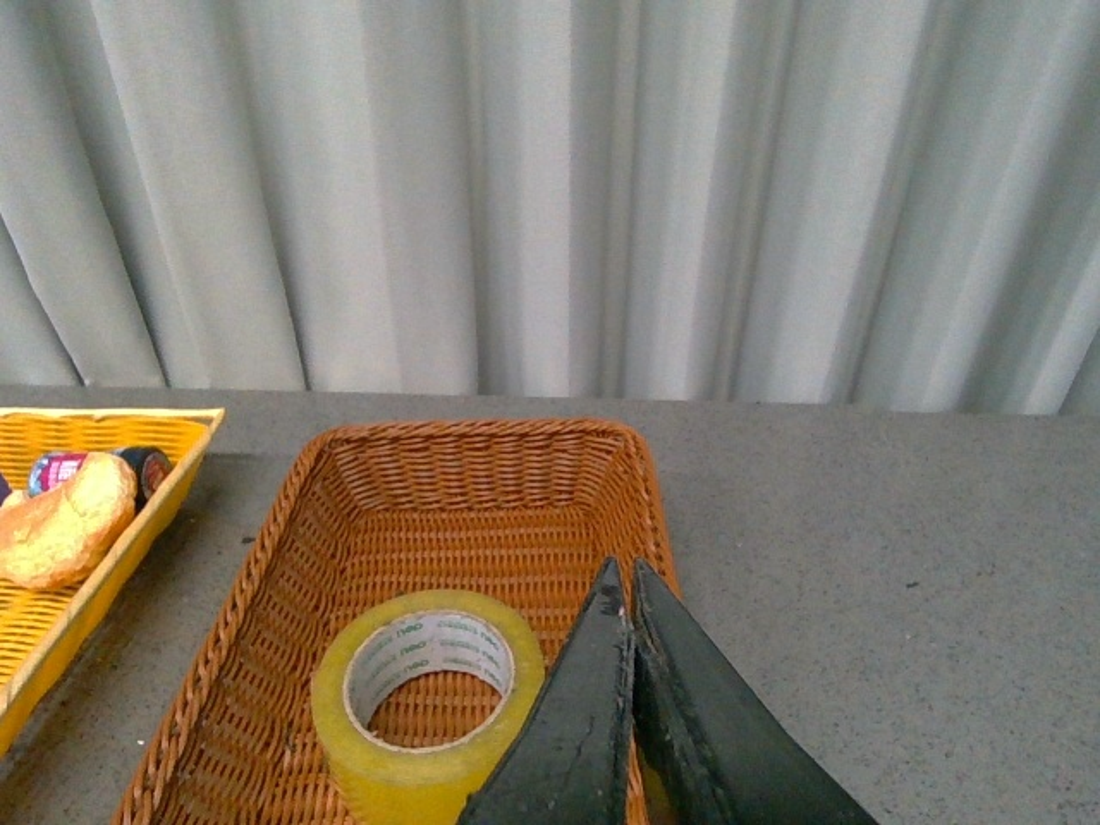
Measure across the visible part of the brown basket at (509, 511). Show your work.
Physical size ≈ 34.1 cm
Edges: (136, 772), (621, 424)
Size in pixels = √((621 − 136)² + (772 − 424)²) = 597 px
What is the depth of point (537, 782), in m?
0.06
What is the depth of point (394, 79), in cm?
51.5
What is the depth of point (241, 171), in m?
0.56
